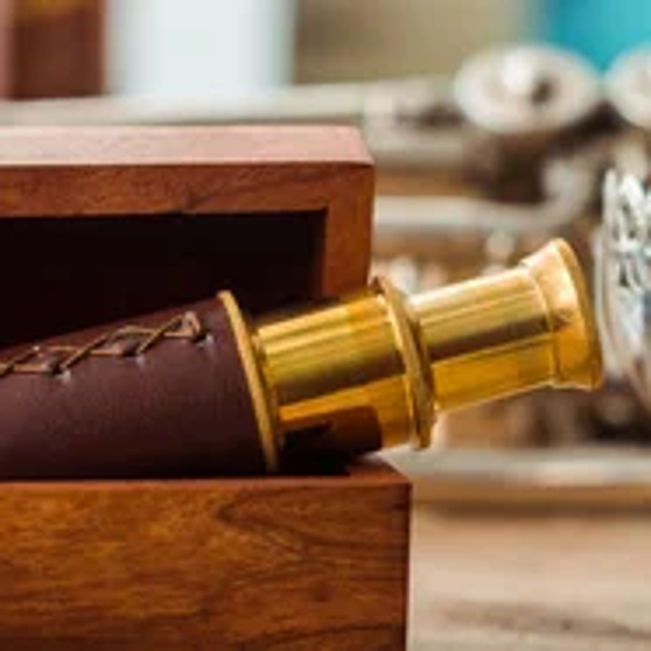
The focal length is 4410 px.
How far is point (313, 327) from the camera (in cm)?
86.9
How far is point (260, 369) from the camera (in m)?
0.86
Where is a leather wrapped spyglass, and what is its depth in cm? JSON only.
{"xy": [162, 397], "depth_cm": 85.7}
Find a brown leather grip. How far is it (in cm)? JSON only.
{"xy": [8, 414], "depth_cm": 85.5}
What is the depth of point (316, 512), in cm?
85.0
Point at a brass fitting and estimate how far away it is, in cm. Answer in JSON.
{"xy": [425, 355], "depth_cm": 87.8}
